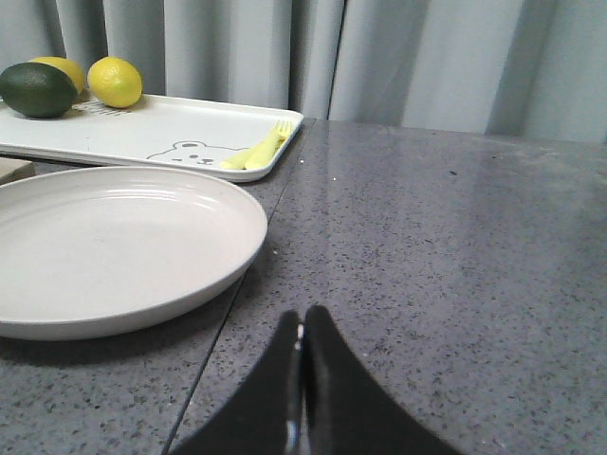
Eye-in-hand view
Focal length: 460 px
the yellow fork seen at x=257, y=152 z-depth - 48 centimeters
the white tray seen at x=161, y=132 camera distance - 56 centimeters
the spot at x=14, y=367 observed depth - 21 centimeters
measured depth of the wide off-white plate seen at x=114, y=245 - 31 centimeters
3D dist the white tray seen at x=161, y=132 to the yellow fork seen at x=257, y=152 - 15 centimeters
more distant: the spot at x=517, y=16 or the spot at x=580, y=308 - the spot at x=517, y=16
front-most of the spot at x=372, y=102, the spot at x=277, y=165 - the spot at x=277, y=165
